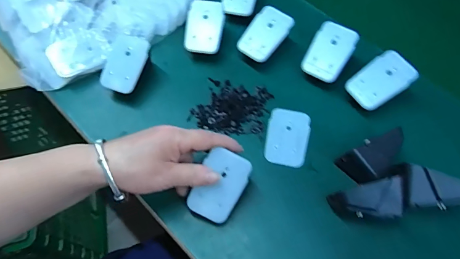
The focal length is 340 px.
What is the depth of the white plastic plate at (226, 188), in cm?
34.1
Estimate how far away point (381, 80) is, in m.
0.392
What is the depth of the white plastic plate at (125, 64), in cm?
41.8
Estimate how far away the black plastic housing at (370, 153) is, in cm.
36.2
